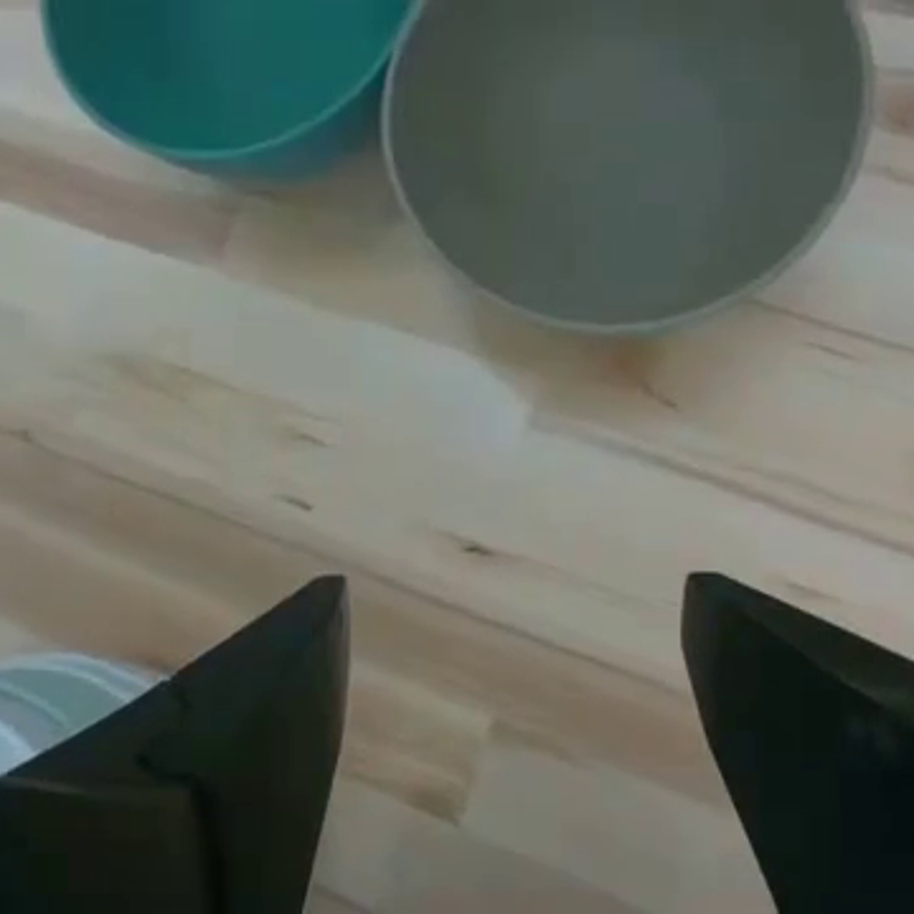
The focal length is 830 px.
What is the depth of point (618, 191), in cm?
30.3
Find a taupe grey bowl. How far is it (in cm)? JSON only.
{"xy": [623, 135], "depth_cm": 30.1}
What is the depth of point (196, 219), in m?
0.363
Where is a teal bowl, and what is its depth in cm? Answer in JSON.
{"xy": [234, 85], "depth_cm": 34.9}
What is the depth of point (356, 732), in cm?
32.7
